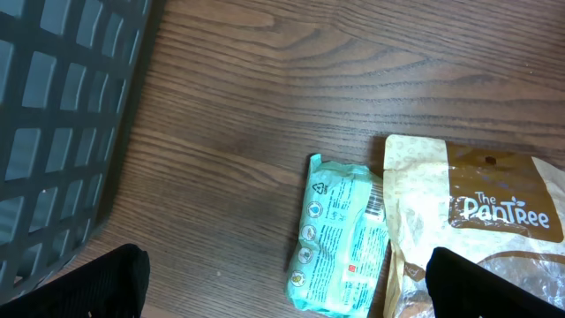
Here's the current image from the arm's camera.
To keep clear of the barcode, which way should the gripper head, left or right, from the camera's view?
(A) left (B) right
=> (A)
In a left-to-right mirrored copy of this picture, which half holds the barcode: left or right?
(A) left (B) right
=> (A)
